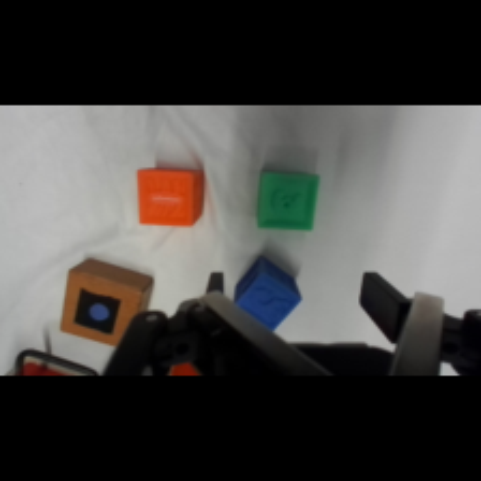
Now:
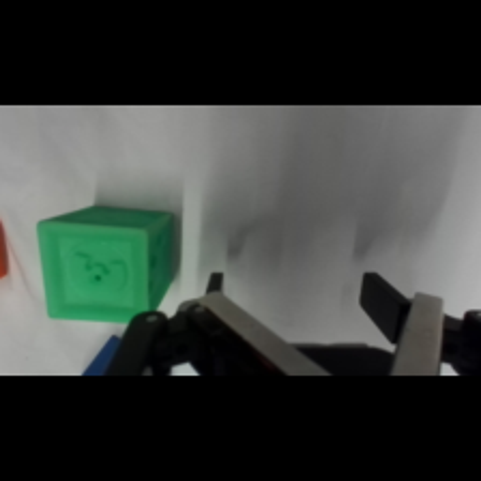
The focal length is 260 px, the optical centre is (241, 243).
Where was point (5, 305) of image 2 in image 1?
[197, 236]
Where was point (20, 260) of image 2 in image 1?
[211, 207]
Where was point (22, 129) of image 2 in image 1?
[225, 127]
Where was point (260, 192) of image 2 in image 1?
[360, 160]
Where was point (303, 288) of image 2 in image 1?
[383, 221]
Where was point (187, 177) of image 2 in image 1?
[317, 152]
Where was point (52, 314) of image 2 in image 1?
[260, 225]
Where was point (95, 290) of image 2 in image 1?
[283, 212]
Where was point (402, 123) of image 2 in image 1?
[448, 116]
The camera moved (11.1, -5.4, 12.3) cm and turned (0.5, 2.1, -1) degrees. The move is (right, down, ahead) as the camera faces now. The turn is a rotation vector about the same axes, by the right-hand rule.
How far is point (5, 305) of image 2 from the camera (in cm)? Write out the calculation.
Match in image 1: (197, 236)
Lens distortion: small
Without the rotation = (197, 236) rotated by (-0.5, -2.1, 1) degrees = (187, 237)
Parallax in x = 187 - 5 = 182 px
Pixels from centre = 187 - 241 = -54 px
Depth = (focal length * move right - pixels from centre * move ahead) / parallax = (260 * 11.1 - (-54) * 12.3) / 182 = (2886 - (-664.2)) / 182 = 3550.2 / 182 = 19.5 cm
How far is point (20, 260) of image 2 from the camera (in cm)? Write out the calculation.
Match in image 1: (211, 207)
Lens distortion: small
Without the rotation = (211, 207) rotated by (-0.5, -2.1, 1) degrees = (202, 209)
Parallax in x = 202 - 20 = 182 px
Pixels from centre = 202 - 241 = -39 px
Depth = (focal length * move right - pixels from centre * move ahead) / parallax = (260 * 11.1 - (-39) * 12.3) / 182 = (2886 - (-479.7)) / 182 = 3365.7 / 182 = 18.5 cm
